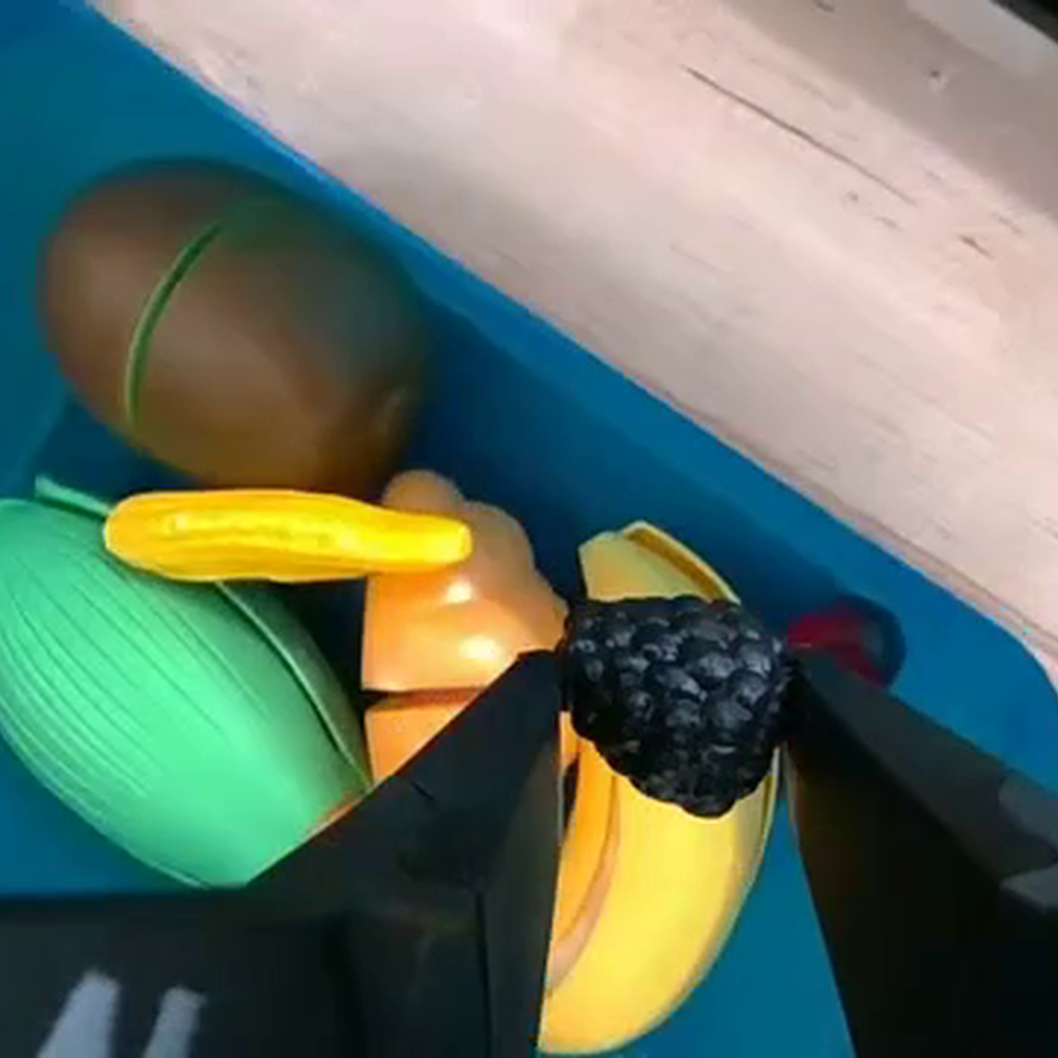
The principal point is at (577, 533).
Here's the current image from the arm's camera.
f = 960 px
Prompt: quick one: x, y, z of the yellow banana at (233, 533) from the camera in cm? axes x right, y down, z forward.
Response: (-5.7, 0.0, 15.1)

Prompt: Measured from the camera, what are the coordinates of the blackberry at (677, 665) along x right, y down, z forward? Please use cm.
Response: (0.9, 1.4, 9.9)

